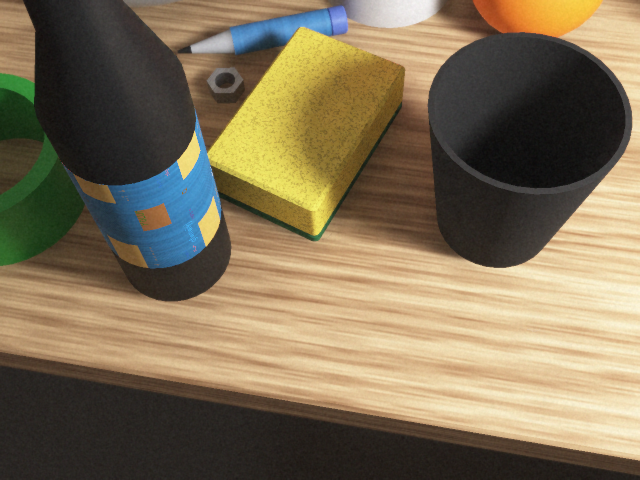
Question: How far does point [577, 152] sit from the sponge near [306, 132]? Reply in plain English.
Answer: Close to 14.0 cm.

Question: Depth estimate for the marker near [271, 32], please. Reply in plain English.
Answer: About 48.7 cm.

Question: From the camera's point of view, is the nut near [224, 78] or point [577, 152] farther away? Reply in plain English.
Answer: It would be the nut near [224, 78].

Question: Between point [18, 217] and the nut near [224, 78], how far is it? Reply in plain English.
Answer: Estimated: 15.2 cm.

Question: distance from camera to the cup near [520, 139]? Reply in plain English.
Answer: The depth is 42.5 cm.

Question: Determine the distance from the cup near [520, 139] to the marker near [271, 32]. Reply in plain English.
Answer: Around 16.8 cm, point to point.

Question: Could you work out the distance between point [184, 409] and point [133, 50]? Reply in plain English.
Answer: It comes to 111.7 cm.

